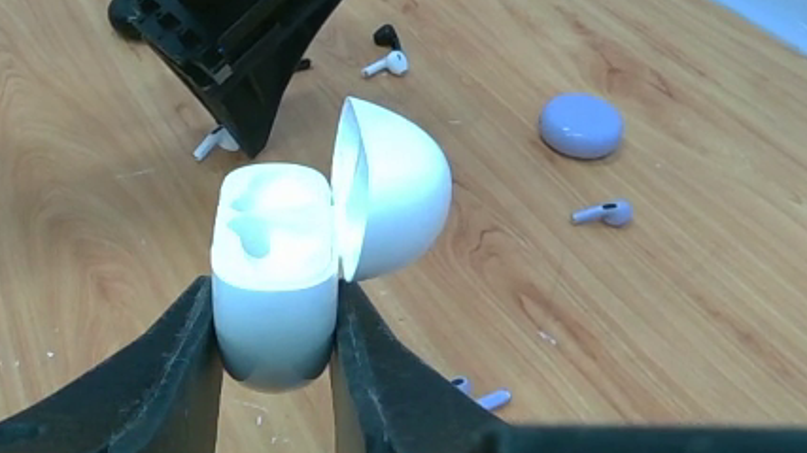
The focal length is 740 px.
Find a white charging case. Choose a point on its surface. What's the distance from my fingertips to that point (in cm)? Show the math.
Where the fingertips would meet: at (278, 297), depth ≈ 14.9 cm
White charging case: at (297, 233), depth ≈ 12.1 cm
Forward = object depth - fingertip depth = 12.1 - 14.9 = -2.8 cm
Right of the fingertips ≈ 0.4 cm
Down from the fingertips ≈ -1.4 cm
Straight-line distance = √(forward² + right² + down²) = √((-2.8)² + 0.4² + (-1.4)²) = 3.2 cm
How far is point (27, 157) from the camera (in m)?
0.42
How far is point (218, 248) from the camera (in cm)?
11.8
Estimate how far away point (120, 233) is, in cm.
38.5
